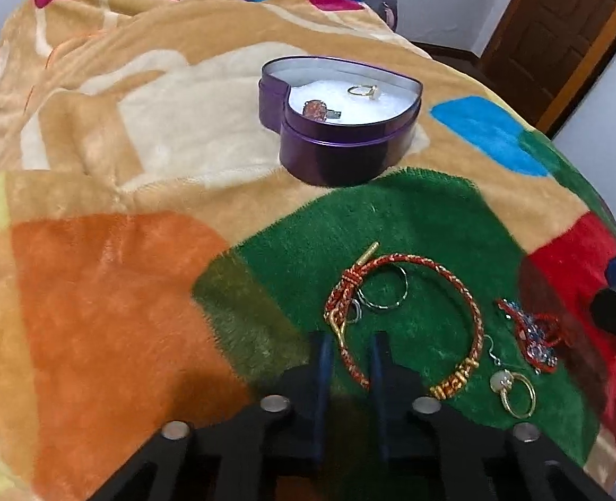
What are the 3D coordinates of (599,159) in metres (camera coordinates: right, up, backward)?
(0.969, 0.327, -0.740)

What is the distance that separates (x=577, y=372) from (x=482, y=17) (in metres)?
2.266

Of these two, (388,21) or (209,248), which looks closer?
(209,248)

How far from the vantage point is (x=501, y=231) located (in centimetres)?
15.1

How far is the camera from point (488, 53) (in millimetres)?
1602

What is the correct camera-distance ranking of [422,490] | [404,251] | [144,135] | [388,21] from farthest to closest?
[388,21], [144,135], [404,251], [422,490]

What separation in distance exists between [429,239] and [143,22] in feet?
1.020

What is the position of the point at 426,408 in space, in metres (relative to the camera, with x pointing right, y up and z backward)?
(0.030, -0.041, -0.073)

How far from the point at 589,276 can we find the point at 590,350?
4.8 cm

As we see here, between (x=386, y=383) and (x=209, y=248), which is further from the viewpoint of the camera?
(x=209, y=248)

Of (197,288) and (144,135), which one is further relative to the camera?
(144,135)

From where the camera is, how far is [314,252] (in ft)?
0.451

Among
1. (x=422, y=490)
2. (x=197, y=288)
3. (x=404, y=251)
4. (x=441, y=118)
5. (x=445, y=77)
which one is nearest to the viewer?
(x=422, y=490)

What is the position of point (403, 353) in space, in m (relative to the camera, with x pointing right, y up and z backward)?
(0.035, -0.039, -0.115)

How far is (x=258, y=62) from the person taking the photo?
22.7 centimetres

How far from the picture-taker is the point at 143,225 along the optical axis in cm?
13.6

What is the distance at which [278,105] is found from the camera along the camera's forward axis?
0.563 ft

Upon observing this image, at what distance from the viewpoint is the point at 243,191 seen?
0.152 meters

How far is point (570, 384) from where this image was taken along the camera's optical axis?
0.357ft

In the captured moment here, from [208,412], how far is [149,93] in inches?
8.36

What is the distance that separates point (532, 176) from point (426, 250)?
0.122 meters

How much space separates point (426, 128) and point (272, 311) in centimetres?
16.9

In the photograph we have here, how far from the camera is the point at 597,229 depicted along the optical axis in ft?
0.533
